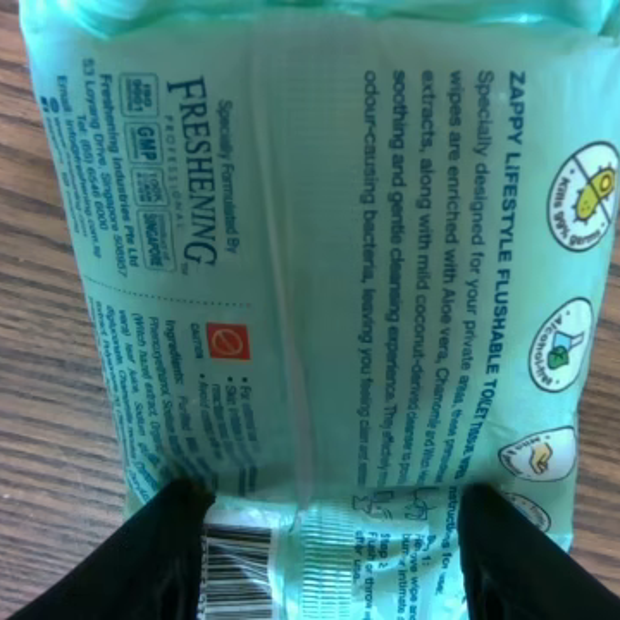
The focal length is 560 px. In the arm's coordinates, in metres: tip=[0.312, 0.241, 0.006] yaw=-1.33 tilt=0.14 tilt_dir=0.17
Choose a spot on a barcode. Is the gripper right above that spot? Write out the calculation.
Barcode: at (229, 558)
Spot straight below the gripper: (343, 512)
Offset right in the picture ≈ -0.019 m
Offset up in the picture ≈ -0.006 m
Picture right, in the arm's axes = (cos(yaw), sin(yaw)) = (cos(-1.33), sin(-1.33)) = (0.238, -0.971)
Picture up, in the arm's axes = (-sin(yaw), cos(yaw)) = (0.971, 0.238)
Move = offset right × picture right + offset up × picture up = -0.019 × (0.238, -0.971) + (-0.006) × (0.971, 0.238) = (-0.010, 0.017) m
New position = tip + move = (0.312, 0.241) + (-0.010, 0.017) = (0.302, 0.258) m
Length of the move = √((-0.010)² + 0.017²) = 0.01972 m
Lined up (within 0.02 m)? 0.01972 < 0.02, so yes
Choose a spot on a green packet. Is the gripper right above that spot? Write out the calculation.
Green packet: at (340, 162)
Spot straight below the gripper: (343, 512)
Offset right in the picture ≈ 0.000 m
Offset up in the picture ≈ 0.058 m
Picture right, in the arm's axes = (cos(yaw), sin(yaw)) = (cos(-1.33), sin(-1.33)) = (0.238, -0.971)
Picture up, in the arm's axes = (-sin(yaw), cos(yaw)) = (0.971, 0.238)
Move = offset right × picture right + offset up × picture up = 0.000 × (0.238, -0.971) + 0.058 × (0.971, 0.238) = (0.056, 0.014) m
New position = tip + move = (0.312, 0.241) + (0.056, 0.014) = (0.368, 0.255) m
Length of the move = √(0.056² + 0.014²) = 0.058 m
Lined up (within 0.02 m)? 0.058 ≥ 0.02, so no
